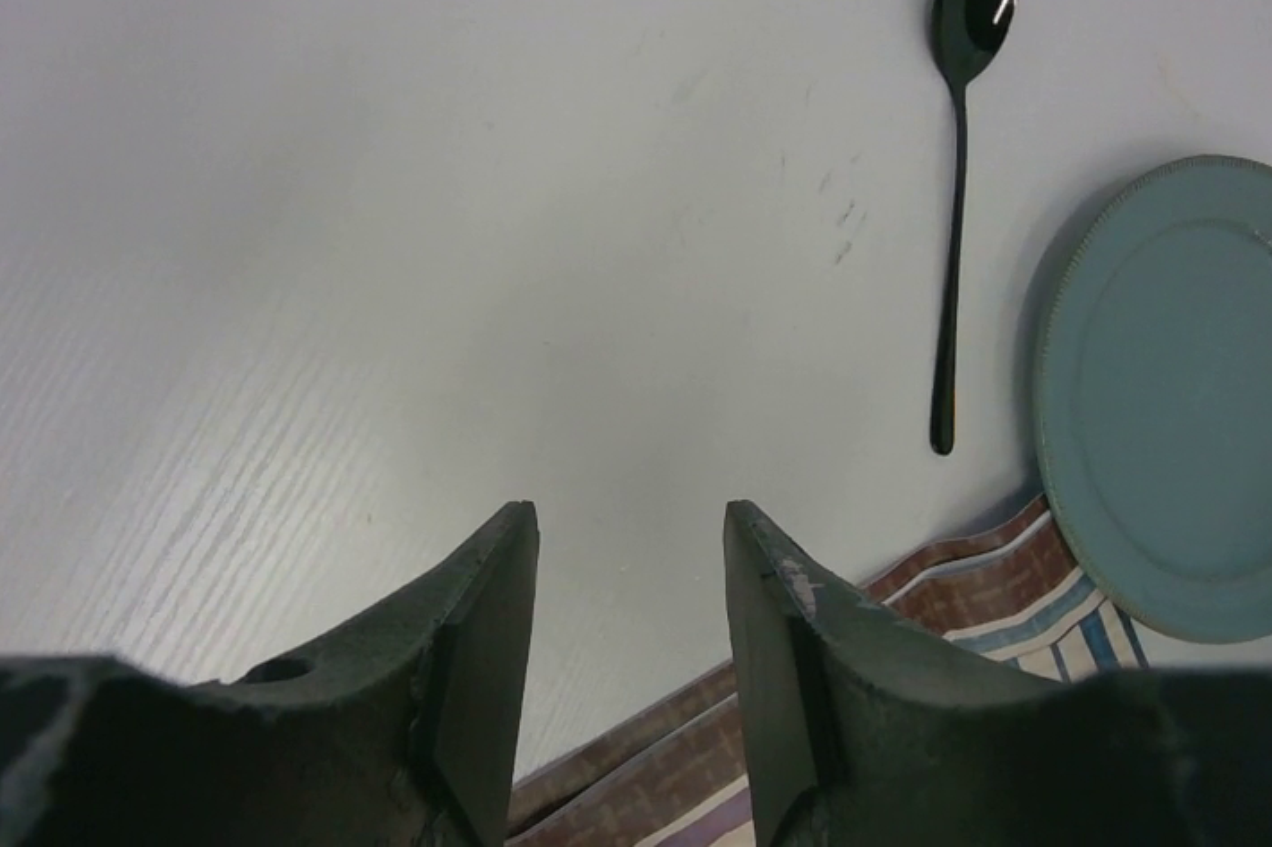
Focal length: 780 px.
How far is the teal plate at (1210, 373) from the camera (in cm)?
35.1
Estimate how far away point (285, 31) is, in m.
0.25
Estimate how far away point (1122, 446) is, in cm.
34.3
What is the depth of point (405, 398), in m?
0.26
